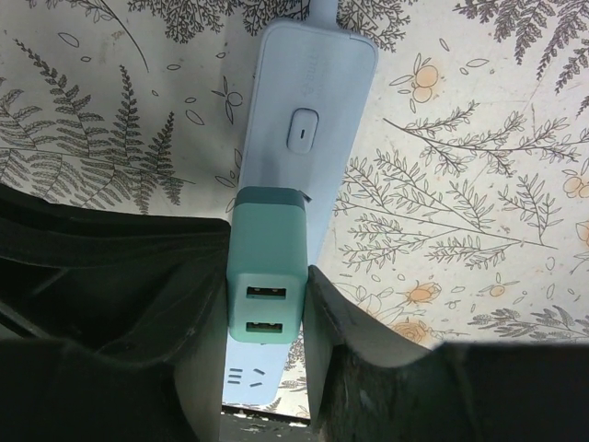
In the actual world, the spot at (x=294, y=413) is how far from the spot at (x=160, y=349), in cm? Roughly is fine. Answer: 28 centimetres
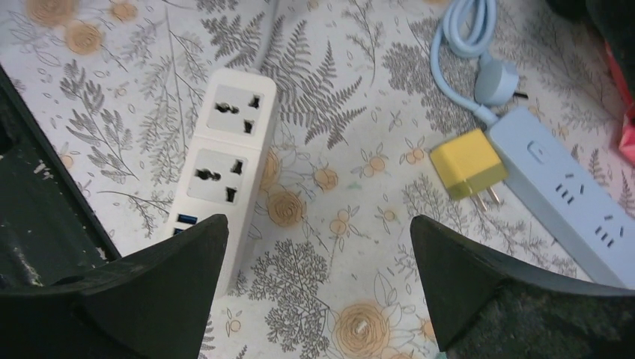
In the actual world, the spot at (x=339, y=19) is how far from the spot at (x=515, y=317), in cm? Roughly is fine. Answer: 28 centimetres
